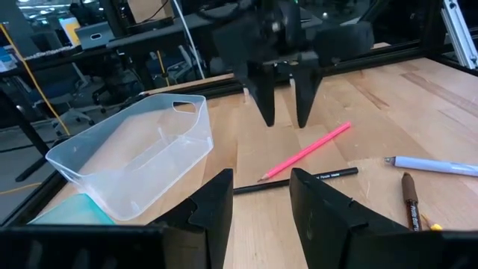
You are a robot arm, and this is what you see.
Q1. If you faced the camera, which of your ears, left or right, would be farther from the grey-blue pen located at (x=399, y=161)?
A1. right

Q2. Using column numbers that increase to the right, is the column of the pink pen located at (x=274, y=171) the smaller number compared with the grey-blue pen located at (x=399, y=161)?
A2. yes

